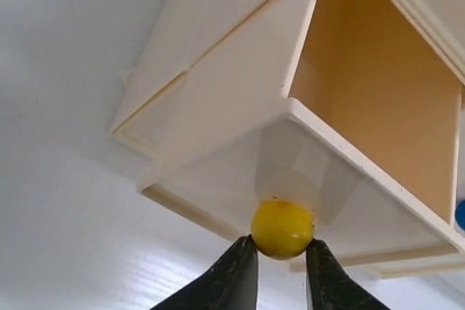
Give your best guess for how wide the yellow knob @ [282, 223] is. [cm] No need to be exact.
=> Approximately 2 centimetres.
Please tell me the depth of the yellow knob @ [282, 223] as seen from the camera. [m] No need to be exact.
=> Somewhere near 0.13 metres.
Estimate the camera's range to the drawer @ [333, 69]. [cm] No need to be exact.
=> Its depth is about 22 centimetres.
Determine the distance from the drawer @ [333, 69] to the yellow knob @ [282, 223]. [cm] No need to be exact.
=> approx 12 centimetres
